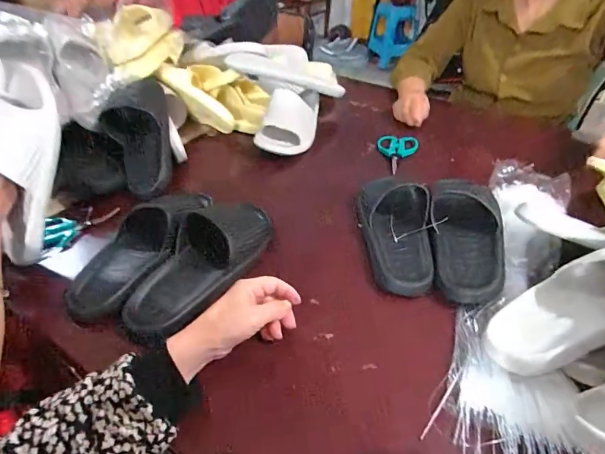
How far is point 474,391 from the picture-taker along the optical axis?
0.422 m

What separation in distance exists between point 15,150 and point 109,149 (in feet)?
0.795

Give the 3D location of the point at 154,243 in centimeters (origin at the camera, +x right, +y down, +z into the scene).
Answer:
(-21.8, 2.4, 57.0)

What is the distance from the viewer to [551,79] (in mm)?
997

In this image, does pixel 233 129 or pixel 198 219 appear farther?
pixel 233 129

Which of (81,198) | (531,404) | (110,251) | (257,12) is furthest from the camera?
(257,12)

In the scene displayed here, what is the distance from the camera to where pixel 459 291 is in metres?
0.508

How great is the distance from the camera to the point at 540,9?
3.155ft

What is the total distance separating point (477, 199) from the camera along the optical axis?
0.620 m

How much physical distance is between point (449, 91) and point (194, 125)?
29.38 inches

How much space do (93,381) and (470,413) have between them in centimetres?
38.7

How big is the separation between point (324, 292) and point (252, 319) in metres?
0.152

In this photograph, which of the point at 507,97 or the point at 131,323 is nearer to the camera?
the point at 131,323

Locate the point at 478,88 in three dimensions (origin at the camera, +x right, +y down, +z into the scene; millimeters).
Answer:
(505, -398, 1111)

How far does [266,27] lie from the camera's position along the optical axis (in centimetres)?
104.0

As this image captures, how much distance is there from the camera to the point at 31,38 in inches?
27.25

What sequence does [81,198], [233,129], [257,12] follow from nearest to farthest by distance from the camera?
[81,198] → [233,129] → [257,12]

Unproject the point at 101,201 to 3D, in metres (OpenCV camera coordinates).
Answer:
(-0.354, -0.046, 0.683)

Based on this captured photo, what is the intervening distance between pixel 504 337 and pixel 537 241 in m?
0.218

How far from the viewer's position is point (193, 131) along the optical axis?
890mm

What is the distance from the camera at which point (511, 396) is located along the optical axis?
1.341 feet

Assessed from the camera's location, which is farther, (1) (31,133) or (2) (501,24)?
(2) (501,24)

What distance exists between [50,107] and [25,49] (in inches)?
12.13
